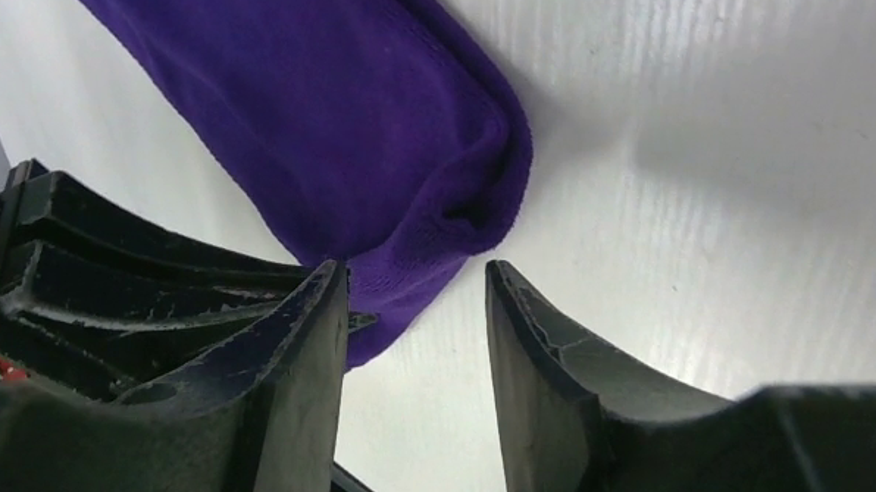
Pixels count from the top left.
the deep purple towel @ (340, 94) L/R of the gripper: Left.
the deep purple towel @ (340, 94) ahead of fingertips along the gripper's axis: 8.9 centimeters.
